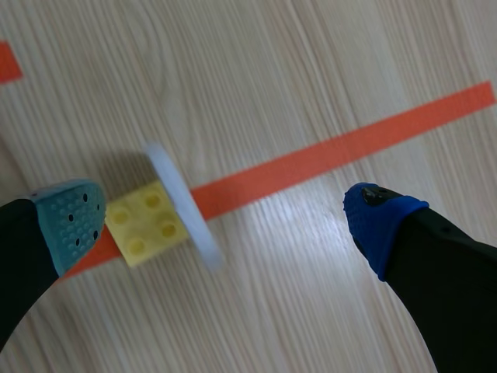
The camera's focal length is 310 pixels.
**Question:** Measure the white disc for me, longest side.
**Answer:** 8.1 cm.

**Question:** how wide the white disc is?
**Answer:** 1.2 cm.

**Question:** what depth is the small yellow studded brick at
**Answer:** 16.2 cm.

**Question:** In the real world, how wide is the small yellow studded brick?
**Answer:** 3.4 cm.

